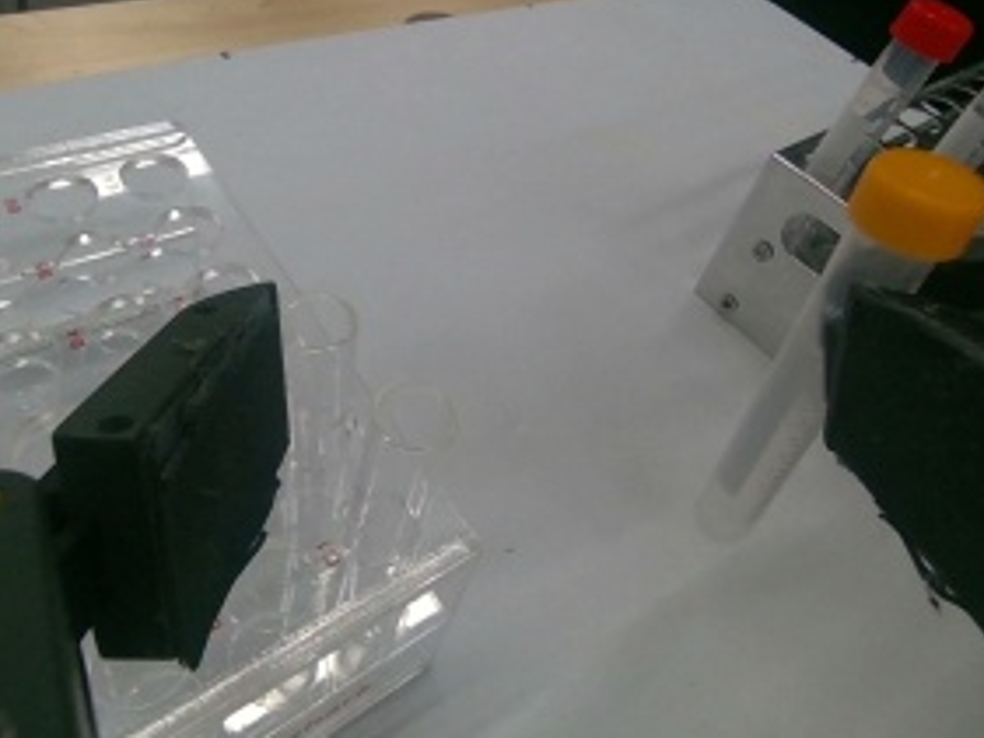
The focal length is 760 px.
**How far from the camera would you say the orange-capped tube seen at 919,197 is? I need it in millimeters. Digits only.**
127

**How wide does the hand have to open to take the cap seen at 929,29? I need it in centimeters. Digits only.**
2.0

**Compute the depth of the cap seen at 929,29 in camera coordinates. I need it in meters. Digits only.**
0.232

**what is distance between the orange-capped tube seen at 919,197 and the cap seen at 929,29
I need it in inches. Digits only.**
5.5

